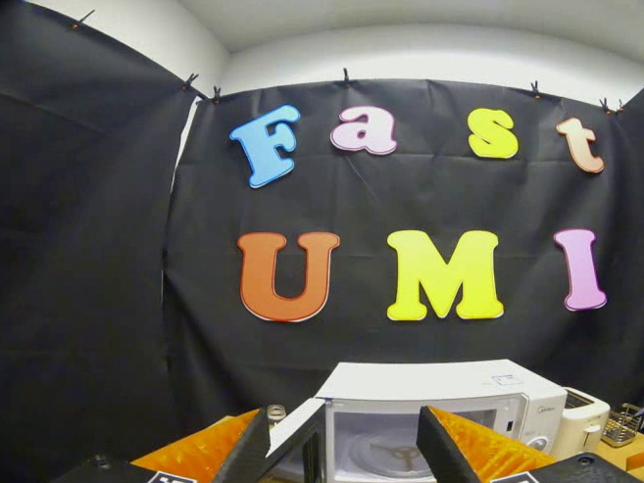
[request] Depth estimate for the microwave at pixel 446,400, please. In centimetres, please. Leave out the unit.
[reply] 36.4
[request] Along the viewing direction, how far away is the surface at 212,395, in centimetres? Leave out the unit.
[reply] 83.6
[request] Tell me the distance from the viewpoint to the surface at 451,290. In centimetres, please. Leave out the unit.
[reply] 83.4
[request] What is the true 3D distance from the microwave at pixel 446,400 to the surface at 157,476, in centimetres? Leave out the unit.
[reply] 41.9
[request] What's the distance to the surface at 326,112 from the camera position, in centimetres? Leave out the unit.
[reply] 107.6
[request] Is the surface at 470,345 more than 170 cm from where the picture was taken?
[reply] no
[request] Depth estimate for the surface at 152,179, please. In centimetres, please. Leave out the unit.
[reply] 89.7
